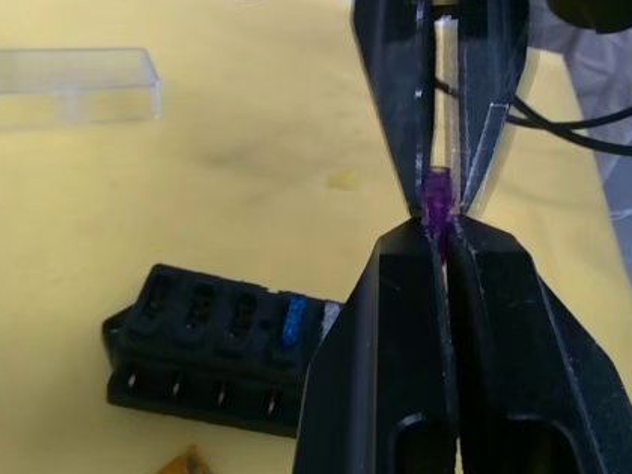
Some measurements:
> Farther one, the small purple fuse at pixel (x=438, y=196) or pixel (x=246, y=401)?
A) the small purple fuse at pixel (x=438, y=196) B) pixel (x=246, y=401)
B
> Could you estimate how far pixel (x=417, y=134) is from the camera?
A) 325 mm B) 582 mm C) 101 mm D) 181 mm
C
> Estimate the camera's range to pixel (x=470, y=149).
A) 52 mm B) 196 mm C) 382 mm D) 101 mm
D
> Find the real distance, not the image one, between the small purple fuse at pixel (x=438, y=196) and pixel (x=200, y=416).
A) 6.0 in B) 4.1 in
A
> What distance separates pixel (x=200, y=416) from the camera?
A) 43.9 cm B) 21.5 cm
B
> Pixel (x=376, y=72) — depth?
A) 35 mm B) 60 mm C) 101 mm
C
